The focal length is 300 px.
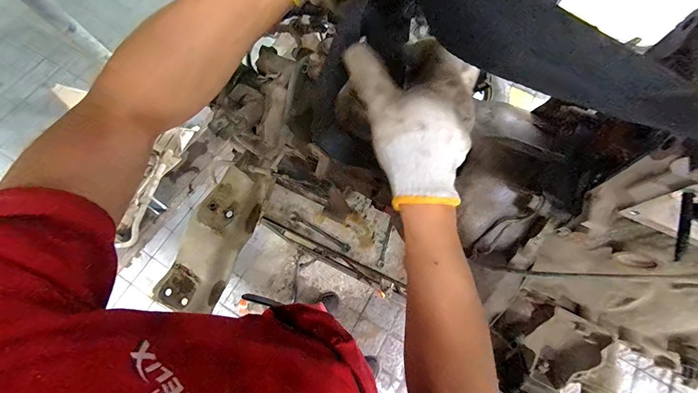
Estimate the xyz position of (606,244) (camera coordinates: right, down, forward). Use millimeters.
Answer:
(296, 55, 340)

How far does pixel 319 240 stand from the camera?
70.7cm

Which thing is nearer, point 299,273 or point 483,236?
point 483,236

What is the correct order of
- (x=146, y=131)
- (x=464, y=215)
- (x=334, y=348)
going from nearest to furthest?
(x=146, y=131) < (x=464, y=215) < (x=334, y=348)

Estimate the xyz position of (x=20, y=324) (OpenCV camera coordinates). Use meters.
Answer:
(-0.198, 0.077, 0.178)

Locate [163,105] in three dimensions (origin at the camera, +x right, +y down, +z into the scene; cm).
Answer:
(-19.1, -9.3, 30.3)

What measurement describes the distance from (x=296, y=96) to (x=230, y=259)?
0.383 metres

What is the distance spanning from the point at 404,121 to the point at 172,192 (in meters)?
1.799

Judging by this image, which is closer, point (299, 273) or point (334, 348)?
point (334, 348)

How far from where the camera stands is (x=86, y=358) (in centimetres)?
19.6

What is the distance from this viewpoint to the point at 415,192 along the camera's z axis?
9.28 inches

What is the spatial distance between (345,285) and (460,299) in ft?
4.237

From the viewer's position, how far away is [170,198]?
167.6 centimetres

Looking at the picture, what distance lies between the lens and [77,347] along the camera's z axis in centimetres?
19.6

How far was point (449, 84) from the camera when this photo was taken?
24.1 centimetres

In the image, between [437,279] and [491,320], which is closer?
[437,279]

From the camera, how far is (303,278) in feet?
4.976

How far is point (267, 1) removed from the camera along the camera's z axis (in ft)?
1.021

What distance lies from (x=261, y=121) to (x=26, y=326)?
343 mm

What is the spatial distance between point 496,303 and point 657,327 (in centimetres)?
24.1

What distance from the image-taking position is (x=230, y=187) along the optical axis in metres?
0.628

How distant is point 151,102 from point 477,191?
0.360 metres

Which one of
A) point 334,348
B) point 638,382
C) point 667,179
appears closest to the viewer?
point 667,179
